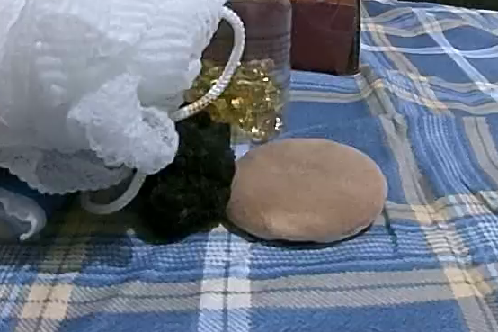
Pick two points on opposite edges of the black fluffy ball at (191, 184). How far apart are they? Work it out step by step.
Real size: about 4.0 cm
Opposite edges: (161, 240), (225, 124)
Size in the image = sqrt((225 - 161)^2 + (240 - 124)^2) = 132 px
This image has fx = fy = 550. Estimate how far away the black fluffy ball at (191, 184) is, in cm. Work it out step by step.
Depth = focal length * real size / size in the image = 550 * 4.0 / 132 = 16.7 cm
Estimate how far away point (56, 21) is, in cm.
11.5
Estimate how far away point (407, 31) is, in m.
0.391
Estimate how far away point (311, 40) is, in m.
0.290
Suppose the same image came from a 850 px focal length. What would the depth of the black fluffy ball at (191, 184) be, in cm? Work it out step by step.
Depth = focal length * real size / size in the image = 850 * 4.0 / 132 = 25.8 cm
